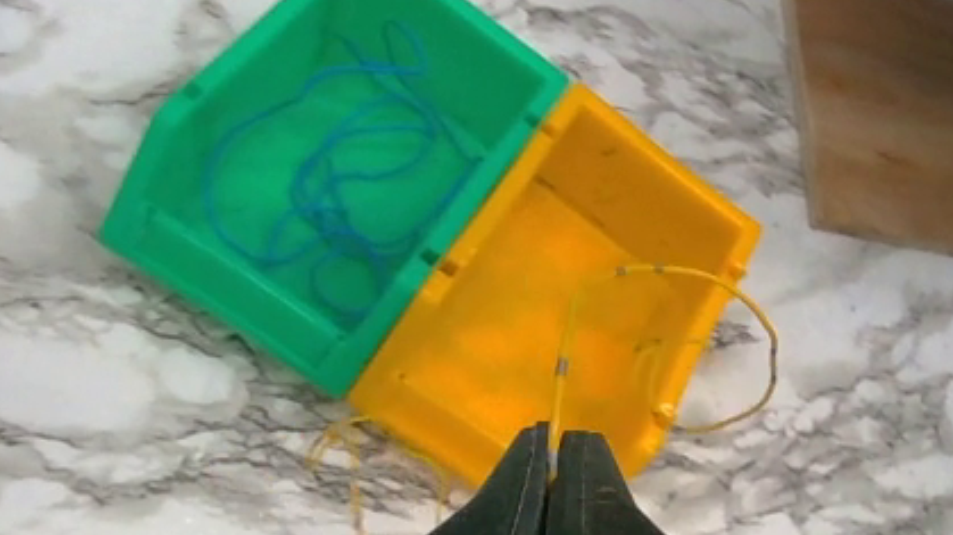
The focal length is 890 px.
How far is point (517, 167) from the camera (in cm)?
40.0
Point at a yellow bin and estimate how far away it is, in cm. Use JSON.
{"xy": [592, 199], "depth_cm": 47.8}
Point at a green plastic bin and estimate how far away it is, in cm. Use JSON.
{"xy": [199, 194], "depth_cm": 41.2}
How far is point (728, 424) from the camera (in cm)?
49.7
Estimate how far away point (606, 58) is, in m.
0.546
